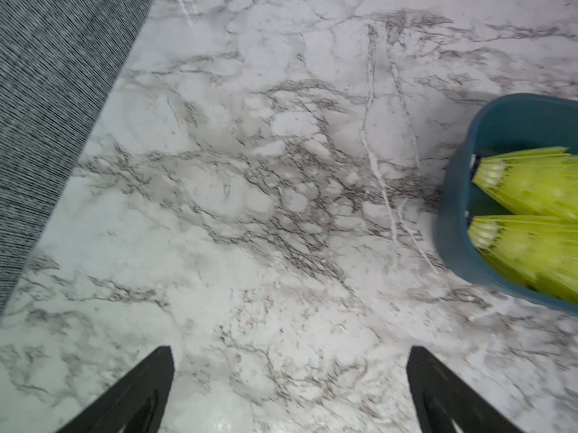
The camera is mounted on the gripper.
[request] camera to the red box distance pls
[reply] I can't see the red box here.
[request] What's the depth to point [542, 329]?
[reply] approximately 21.7 centimetres
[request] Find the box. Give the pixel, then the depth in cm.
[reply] [457, 232], 19.0 centimetres
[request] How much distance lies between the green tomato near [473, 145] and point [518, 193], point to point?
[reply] There isn't a green tomato in this view.
